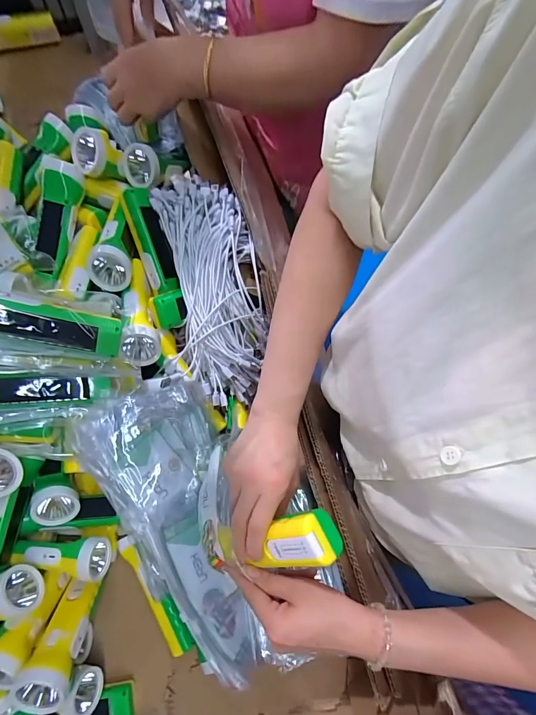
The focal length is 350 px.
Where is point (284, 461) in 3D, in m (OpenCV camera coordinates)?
(0.013, 0.104, 0.311)

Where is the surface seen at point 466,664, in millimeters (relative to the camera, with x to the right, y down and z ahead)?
(154, 242, 235)

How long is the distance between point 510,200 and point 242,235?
1.289 feet

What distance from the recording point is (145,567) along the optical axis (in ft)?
1.271

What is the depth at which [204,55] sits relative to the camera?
1.656 feet

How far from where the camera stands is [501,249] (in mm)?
192

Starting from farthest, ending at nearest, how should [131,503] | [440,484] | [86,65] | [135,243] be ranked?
1. [86,65]
2. [135,243]
3. [131,503]
4. [440,484]

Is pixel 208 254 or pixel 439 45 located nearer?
pixel 439 45

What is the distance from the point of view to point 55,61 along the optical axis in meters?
0.810

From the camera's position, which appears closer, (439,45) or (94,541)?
(439,45)

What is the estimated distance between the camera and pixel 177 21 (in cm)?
68.2

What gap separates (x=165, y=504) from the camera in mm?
390

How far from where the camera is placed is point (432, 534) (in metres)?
0.238

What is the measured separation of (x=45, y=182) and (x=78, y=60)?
0.486 metres

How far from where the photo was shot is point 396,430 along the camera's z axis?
0.789 ft

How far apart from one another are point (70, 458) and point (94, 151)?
0.418 metres

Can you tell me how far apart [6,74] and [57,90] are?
3.47 inches

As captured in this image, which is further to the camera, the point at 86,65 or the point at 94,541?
the point at 86,65

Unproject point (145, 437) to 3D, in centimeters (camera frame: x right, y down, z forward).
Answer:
(-15.0, 10.5, 39.7)

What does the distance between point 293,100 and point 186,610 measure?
25.16 inches

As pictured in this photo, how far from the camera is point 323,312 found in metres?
0.356

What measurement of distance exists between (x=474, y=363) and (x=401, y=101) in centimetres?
16.6

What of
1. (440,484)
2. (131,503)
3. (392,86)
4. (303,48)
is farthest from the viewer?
(303,48)
